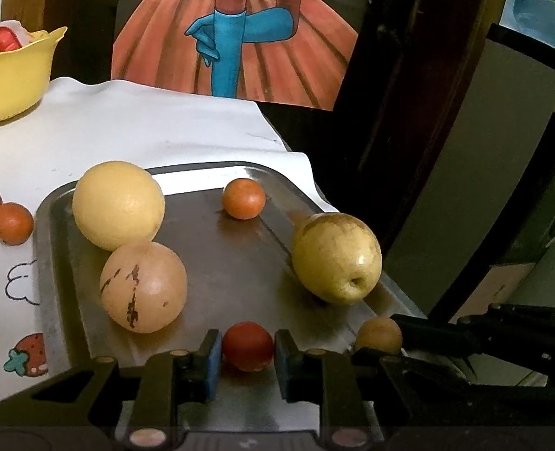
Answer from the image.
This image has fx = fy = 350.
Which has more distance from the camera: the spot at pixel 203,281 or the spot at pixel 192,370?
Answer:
the spot at pixel 203,281
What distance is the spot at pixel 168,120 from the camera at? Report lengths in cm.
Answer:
39.6cm
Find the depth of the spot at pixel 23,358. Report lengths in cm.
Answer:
12.6cm
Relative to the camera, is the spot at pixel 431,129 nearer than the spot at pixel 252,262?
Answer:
no
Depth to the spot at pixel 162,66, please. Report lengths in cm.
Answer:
69.6cm
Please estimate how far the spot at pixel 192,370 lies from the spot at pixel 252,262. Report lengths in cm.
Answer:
12.9cm
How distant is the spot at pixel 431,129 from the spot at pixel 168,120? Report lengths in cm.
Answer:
63.8cm
